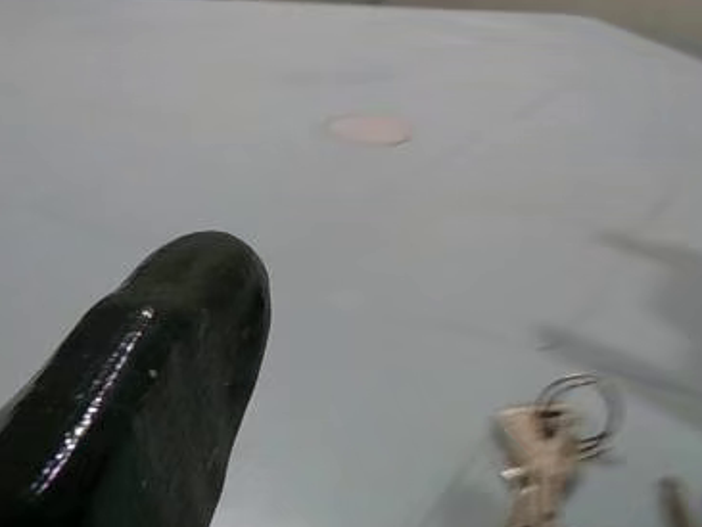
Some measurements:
Can you measure the surface at (451,437) to the surface at (12,416)?
Options: 10.5 centimeters | 15.9 centimeters | 7.0 centimeters | 4.7 centimeters
Answer: 15.9 centimeters
Can you measure the surface at (196,240) to the surface at (45,207)?
Options: 13.7 centimeters | 24.7 centimeters
Answer: 24.7 centimeters
Can you measure the surface at (248,6) to the surface at (54,236)?
Options: 47.8 centimeters | 231.0 centimeters | 105.1 centimeters
Answer: 47.8 centimeters
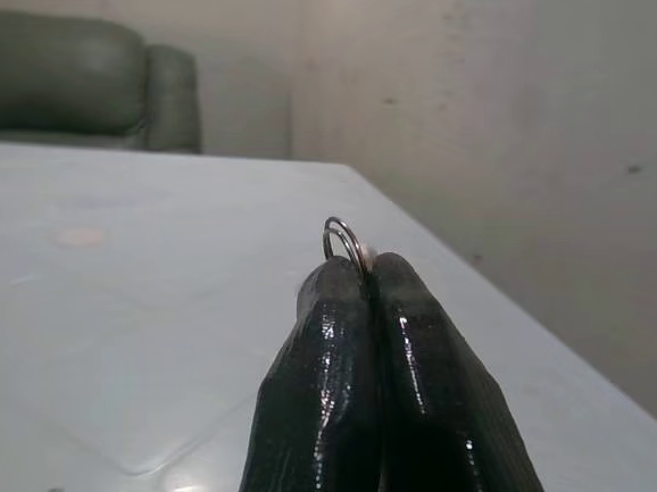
Can you measure the surface at (147,397) to the surface at (435,119)?
Options: 70.2 centimeters | 119.4 centimeters | 203.0 centimeters
Answer: 70.2 centimeters
Can you measure the surface at (445,136) to the surface at (590,382)?
Options: 36.2 centimeters | 56.1 centimeters
Answer: 56.1 centimeters
Can you measure the surface at (139,435) to the surface at (40,408)?
Options: 11.7 centimeters | 2.7 centimeters | 5.6 centimeters
Answer: 5.6 centimeters
